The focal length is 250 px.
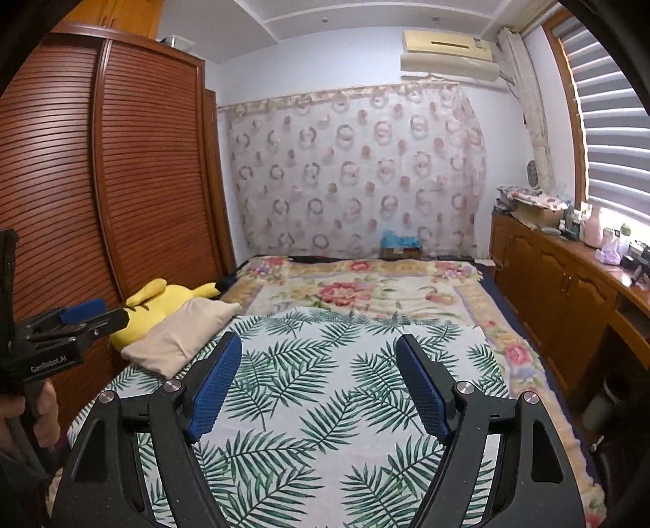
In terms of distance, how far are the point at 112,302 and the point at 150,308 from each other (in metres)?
0.207

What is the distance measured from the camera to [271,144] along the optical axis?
201.3 centimetres

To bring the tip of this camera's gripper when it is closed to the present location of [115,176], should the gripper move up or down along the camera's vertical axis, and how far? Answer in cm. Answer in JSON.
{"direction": "up", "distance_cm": 40.1}

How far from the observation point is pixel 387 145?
6.003ft

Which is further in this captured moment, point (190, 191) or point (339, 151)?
point (339, 151)

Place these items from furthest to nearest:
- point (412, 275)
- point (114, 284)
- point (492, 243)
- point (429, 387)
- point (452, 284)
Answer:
point (492, 243) > point (412, 275) > point (452, 284) > point (114, 284) > point (429, 387)

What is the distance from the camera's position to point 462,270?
1293mm

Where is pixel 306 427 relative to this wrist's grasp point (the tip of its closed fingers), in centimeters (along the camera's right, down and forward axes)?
(-1.6, 17.1, 15.2)

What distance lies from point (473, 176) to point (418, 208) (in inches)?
22.83

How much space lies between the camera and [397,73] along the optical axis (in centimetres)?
154.7

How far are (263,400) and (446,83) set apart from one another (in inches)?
94.14

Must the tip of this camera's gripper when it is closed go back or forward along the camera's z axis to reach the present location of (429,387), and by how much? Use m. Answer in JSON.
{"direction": "back", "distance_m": 0.050}

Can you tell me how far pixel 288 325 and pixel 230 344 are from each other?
1.342ft

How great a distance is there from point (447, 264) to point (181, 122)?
5.643 ft

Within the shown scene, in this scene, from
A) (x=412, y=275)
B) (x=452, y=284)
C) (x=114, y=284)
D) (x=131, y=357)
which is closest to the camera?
(x=131, y=357)

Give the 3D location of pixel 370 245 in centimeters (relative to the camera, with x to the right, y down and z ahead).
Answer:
(46.4, -20.6, 217.2)

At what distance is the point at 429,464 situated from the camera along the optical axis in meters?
0.202

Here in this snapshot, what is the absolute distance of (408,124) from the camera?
1.711m

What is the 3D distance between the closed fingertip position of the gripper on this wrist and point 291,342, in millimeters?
351

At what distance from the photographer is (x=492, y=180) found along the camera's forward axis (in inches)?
66.79

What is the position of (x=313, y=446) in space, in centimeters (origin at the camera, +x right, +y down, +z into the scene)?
(-0.6, 21.8, 25.3)

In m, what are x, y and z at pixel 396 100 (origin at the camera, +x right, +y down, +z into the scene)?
(0.646, -1.391, 1.655)

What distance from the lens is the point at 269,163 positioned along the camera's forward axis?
2.080 m

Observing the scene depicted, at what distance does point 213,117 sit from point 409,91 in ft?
5.699

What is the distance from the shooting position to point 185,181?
44.01 inches

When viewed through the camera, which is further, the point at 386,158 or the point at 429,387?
the point at 386,158

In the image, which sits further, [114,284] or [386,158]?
[386,158]
